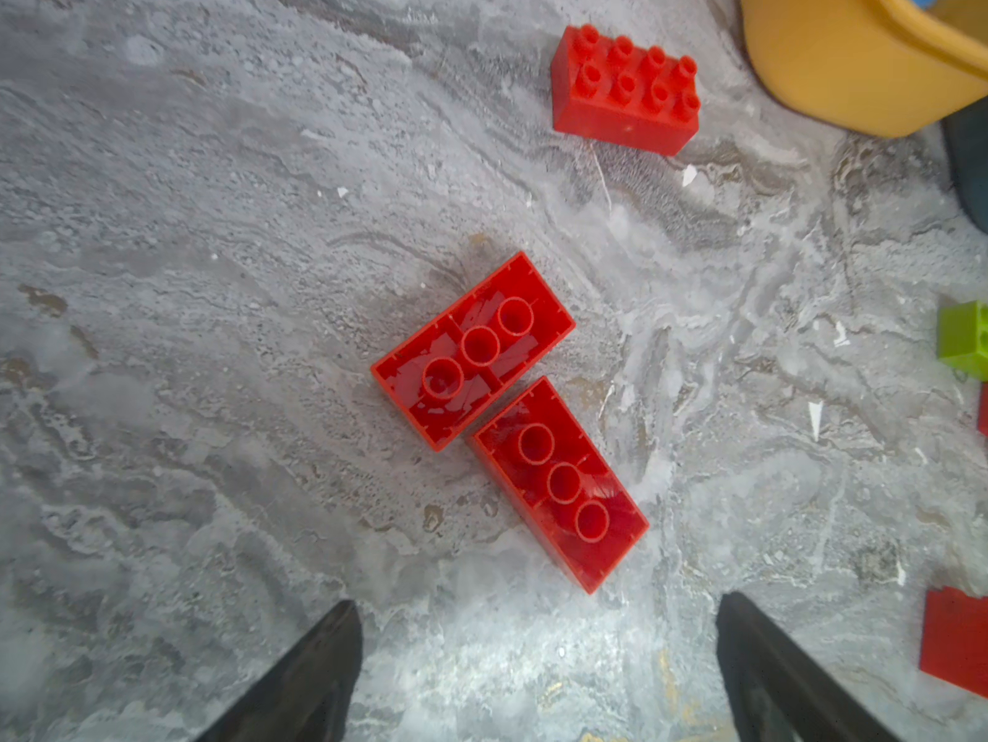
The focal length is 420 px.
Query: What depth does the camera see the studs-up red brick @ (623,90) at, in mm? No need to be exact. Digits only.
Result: 170
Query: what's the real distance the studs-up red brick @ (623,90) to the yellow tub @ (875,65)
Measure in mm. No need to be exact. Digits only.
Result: 129
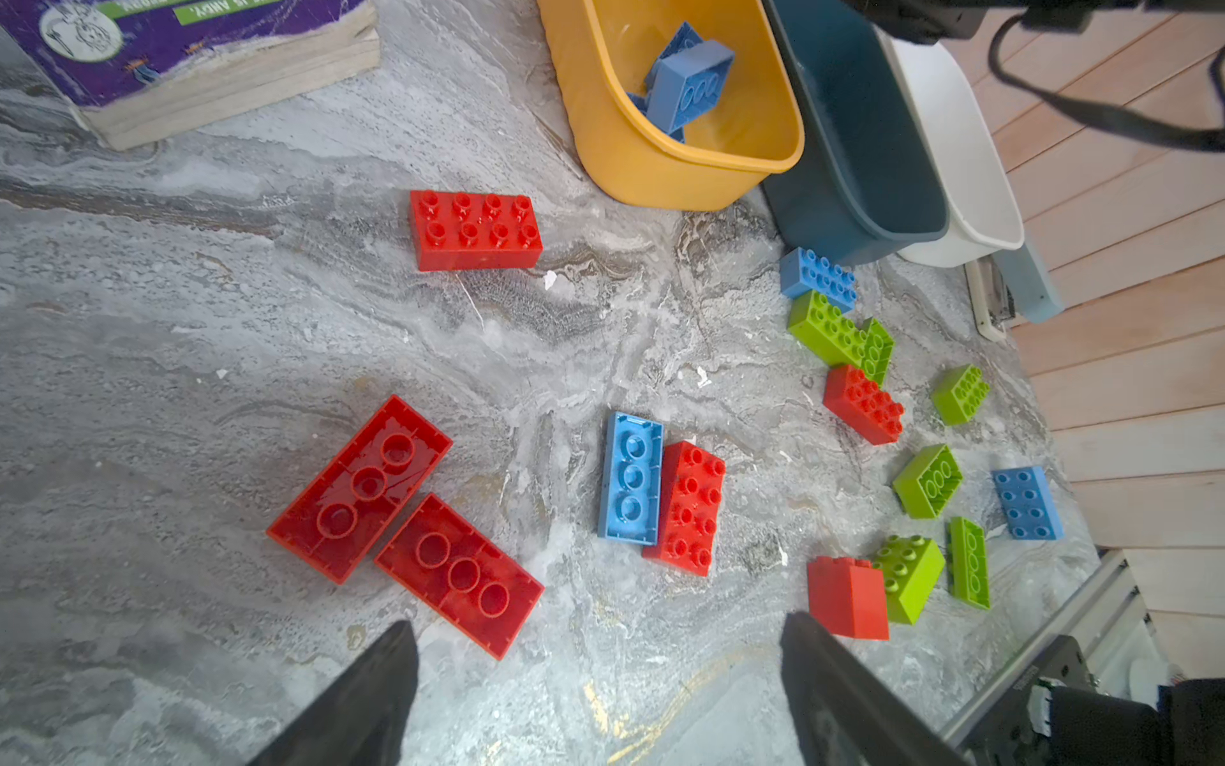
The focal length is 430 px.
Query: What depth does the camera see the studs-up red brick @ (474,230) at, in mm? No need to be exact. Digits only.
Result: 219
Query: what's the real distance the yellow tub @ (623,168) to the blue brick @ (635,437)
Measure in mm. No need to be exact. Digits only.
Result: 152
